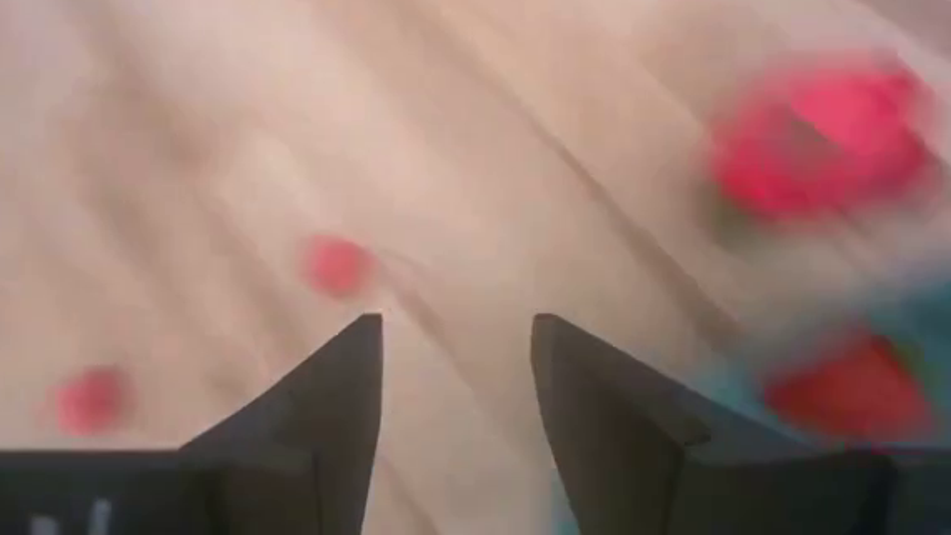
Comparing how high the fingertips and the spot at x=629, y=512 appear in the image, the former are higher.
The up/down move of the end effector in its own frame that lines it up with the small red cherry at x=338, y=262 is 4.0 centimetres down.
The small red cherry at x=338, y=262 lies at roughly 24.1 centimetres from the camera.
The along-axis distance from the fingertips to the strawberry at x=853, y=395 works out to 6.3 centimetres.
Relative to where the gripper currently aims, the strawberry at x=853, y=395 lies 14.7 centimetres to the right and 6.5 centimetres down.
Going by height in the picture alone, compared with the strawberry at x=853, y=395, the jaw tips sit higher.
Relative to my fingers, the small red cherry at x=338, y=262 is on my left.
